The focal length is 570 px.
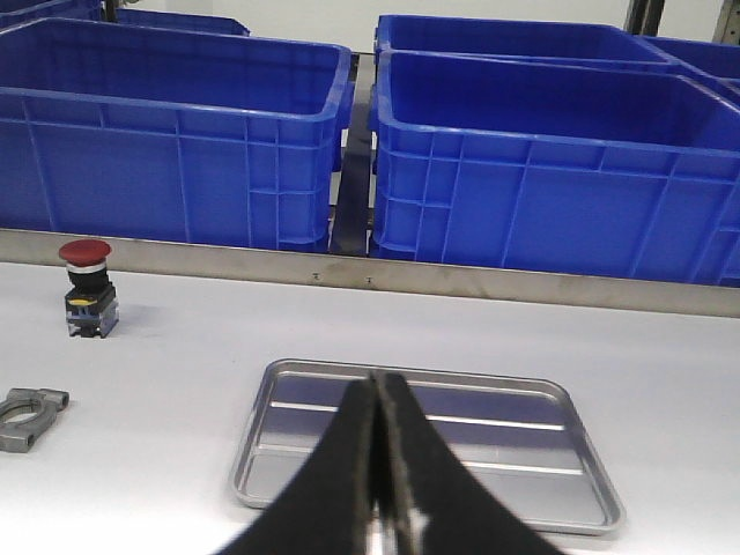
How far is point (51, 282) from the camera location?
0.57 metres

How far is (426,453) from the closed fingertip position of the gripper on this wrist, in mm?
34

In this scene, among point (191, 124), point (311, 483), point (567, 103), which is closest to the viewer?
point (311, 483)

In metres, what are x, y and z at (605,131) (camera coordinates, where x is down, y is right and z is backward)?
(-0.193, 0.346, -0.832)

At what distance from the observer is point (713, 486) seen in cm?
38.2

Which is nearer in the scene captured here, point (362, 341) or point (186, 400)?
point (186, 400)

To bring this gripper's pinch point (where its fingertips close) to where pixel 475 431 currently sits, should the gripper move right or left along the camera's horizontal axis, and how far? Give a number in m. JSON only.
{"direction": "right", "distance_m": 0.075}

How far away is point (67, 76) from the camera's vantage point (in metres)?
0.80

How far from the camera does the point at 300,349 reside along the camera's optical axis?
0.49m

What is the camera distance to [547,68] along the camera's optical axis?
79.5 centimetres

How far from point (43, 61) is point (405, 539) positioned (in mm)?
882

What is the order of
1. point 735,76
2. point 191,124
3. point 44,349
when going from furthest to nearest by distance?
point 735,76 > point 191,124 > point 44,349

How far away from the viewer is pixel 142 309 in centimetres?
53.3

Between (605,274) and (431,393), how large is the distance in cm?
26.9

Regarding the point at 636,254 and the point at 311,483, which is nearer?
the point at 311,483

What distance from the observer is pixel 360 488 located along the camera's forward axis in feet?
0.25

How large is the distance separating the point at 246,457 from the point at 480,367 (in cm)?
21.6

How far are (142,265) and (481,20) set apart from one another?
0.81 metres

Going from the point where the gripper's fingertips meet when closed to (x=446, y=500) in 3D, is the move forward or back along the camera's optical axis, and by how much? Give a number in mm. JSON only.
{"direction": "back", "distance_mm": 45}

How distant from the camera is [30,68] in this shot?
742 mm

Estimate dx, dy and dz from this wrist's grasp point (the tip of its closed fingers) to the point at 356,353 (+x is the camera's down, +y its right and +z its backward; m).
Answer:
(0.045, -0.011, -0.376)

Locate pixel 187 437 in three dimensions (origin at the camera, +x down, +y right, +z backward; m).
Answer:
(0.116, -0.120, -0.384)

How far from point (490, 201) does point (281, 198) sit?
20.8 cm

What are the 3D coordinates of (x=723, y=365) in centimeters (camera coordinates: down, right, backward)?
(9.2, 32.2, -51.8)

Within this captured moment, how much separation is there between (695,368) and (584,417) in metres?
0.15

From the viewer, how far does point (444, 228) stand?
58.2 centimetres

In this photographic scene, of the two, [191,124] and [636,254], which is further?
[636,254]
